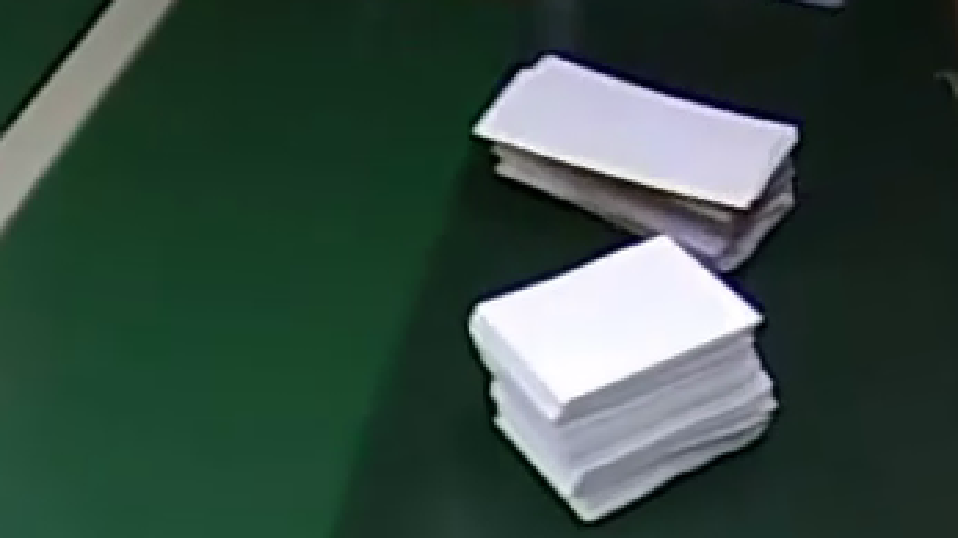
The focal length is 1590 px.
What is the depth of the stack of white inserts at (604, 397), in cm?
75.7
